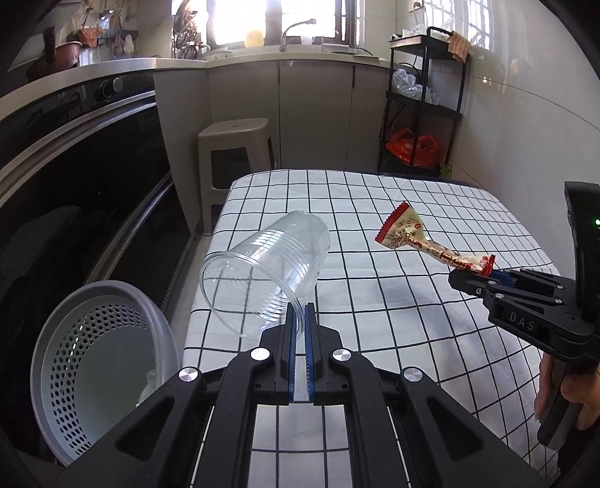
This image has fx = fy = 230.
### What's the depth of point column 353, row 156 in this frame?
about 1135 mm

### Need depth of point column 468, row 140 from the camera.
about 631 mm

### Which has more distance from the camera: point column 335, row 161 or point column 150, row 274?
point column 335, row 161

